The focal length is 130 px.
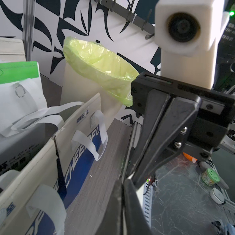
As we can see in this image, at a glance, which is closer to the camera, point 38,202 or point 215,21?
point 215,21

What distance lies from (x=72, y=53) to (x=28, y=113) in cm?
18.6

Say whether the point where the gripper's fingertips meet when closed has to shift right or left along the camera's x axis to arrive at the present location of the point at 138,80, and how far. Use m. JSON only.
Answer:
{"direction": "right", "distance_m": 0.020}

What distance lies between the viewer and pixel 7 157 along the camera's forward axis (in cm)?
31.9

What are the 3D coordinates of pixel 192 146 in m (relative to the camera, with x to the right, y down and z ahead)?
(0.083, 0.030, 0.143)

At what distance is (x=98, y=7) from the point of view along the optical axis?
58.8 cm

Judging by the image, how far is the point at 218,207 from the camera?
1.922ft

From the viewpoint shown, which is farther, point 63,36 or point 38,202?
point 63,36

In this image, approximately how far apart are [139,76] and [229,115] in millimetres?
94

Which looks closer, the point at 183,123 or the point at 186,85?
the point at 183,123

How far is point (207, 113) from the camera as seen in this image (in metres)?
0.132

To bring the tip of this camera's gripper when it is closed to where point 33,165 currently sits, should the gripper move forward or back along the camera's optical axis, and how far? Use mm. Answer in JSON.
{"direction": "forward", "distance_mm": 68}

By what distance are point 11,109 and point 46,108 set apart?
0.225 feet

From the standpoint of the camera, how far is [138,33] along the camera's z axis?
594 millimetres

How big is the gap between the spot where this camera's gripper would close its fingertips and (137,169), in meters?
0.017

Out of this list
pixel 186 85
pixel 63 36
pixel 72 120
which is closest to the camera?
pixel 186 85

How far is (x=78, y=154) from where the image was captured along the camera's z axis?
1.019 ft

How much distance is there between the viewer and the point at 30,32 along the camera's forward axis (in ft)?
2.306

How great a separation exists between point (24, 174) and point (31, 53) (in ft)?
2.749

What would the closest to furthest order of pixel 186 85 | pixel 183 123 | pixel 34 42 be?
pixel 183 123
pixel 186 85
pixel 34 42

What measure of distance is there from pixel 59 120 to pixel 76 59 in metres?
0.188

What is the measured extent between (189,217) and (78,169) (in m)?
0.465

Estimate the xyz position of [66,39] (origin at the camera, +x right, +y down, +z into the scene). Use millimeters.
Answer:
(-161, -230, 411)

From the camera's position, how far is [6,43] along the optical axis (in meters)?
0.325

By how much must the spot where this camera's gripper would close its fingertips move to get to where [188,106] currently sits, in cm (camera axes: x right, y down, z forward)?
(5.9, -5.6, 1.5)

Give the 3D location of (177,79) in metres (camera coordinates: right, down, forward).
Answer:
(0.065, -0.038, 0.138)

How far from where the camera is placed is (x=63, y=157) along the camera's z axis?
0.770 ft
